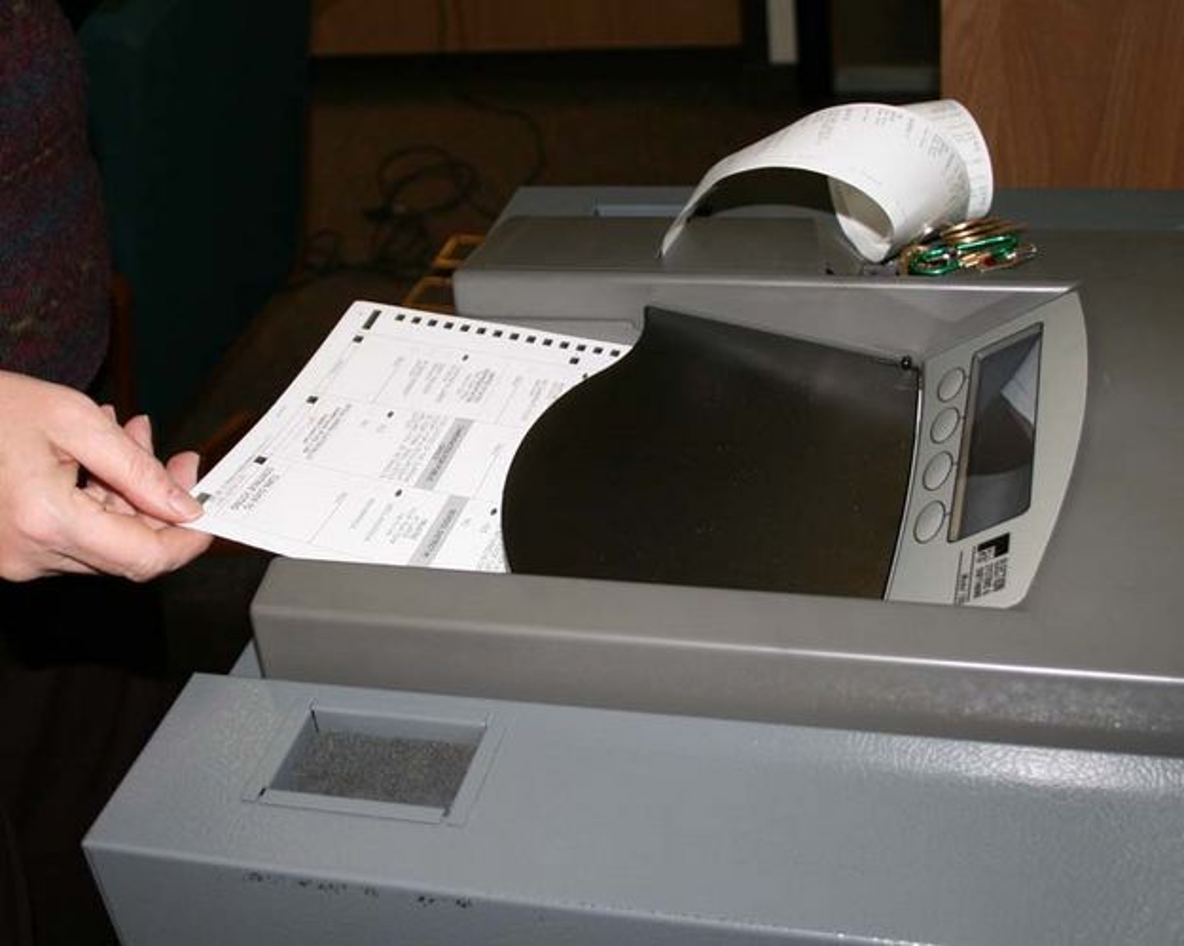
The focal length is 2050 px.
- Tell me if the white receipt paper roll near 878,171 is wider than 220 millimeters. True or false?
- false
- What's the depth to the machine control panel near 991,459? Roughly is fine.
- 1098 millimeters
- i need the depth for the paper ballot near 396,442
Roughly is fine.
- 1140 millimeters
